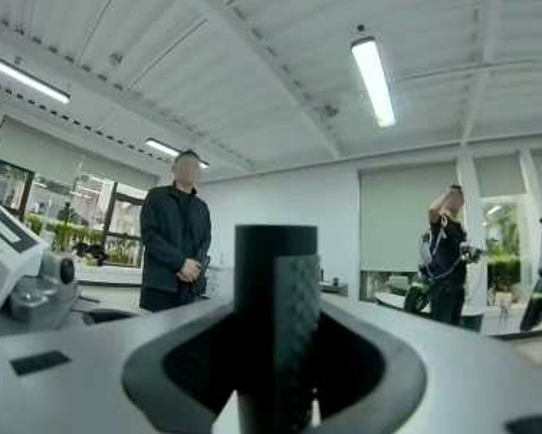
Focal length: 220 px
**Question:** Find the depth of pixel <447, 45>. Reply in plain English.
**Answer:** Around 1.2 metres.

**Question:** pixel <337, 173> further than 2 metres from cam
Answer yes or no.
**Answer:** yes

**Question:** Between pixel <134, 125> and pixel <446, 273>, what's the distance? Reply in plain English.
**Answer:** My estimate is 4.5 metres.

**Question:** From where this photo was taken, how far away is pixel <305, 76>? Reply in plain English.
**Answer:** Close to 1.9 metres.

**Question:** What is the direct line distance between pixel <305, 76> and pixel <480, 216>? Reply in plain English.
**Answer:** Around 2.8 metres, point to point.

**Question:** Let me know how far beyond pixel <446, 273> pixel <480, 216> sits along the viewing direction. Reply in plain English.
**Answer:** by 0.7 metres

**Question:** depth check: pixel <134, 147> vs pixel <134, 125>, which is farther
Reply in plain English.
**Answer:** Farther: pixel <134, 147>

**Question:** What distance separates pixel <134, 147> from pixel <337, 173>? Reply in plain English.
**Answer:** 4.0 metres

